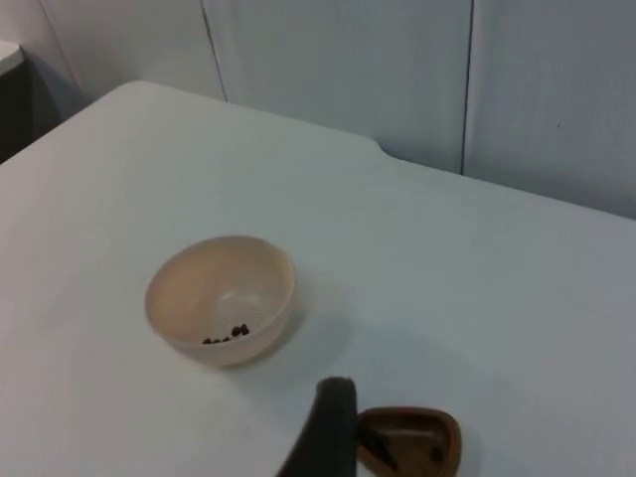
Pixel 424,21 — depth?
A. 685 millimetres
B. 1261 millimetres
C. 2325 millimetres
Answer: A. 685 millimetres
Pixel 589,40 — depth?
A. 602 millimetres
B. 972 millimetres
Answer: A. 602 millimetres
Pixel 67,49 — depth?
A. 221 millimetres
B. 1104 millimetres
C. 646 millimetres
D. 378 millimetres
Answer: B. 1104 millimetres
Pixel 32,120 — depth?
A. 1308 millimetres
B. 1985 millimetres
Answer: A. 1308 millimetres
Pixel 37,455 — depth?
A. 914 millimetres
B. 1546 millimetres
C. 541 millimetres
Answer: C. 541 millimetres
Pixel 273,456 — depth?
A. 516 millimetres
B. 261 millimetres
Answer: A. 516 millimetres
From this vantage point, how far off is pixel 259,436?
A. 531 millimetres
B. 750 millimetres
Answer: A. 531 millimetres
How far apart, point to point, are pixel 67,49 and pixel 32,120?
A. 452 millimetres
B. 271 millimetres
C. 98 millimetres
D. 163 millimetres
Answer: B. 271 millimetres
